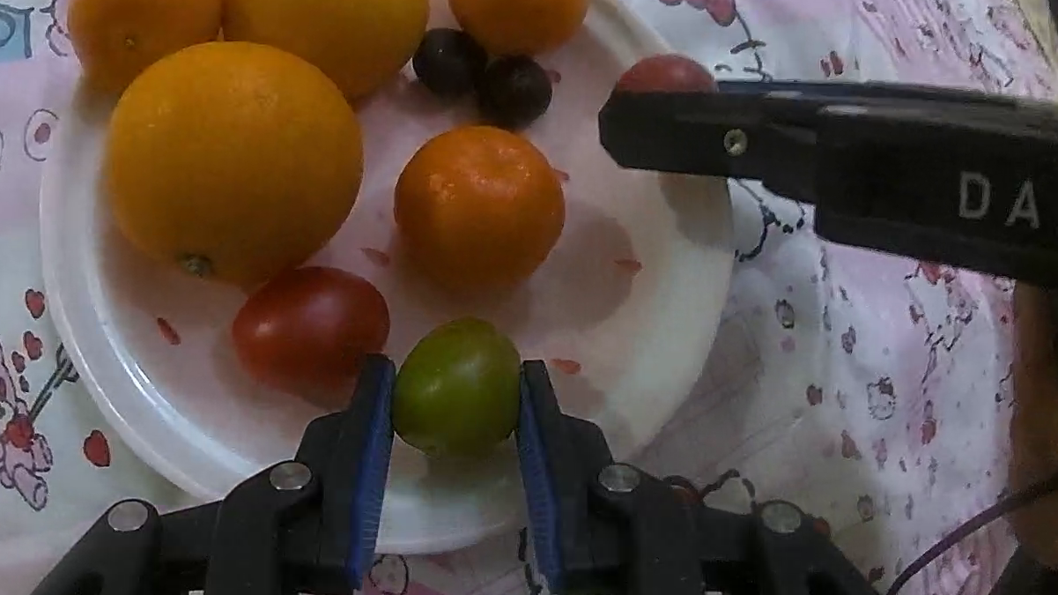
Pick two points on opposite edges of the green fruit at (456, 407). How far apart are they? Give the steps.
Physical span ≈ 2.9 cm
Edge pixels: (456, 321), (456, 455)
Span in pixels = 455 - 321 = 134 px
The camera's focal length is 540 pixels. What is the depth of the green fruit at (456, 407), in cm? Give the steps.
Distance = focal length · physical span / span in pixels = 540 · 2.9 / 134 = 11.7 cm
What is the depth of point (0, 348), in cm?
11.4
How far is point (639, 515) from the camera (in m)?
0.068
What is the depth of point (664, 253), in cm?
15.2
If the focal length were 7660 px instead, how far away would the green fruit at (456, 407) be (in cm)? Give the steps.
Distance = focal length · physical span / span in pixels = 7660 · 2.9 / 134 = 165.8 cm
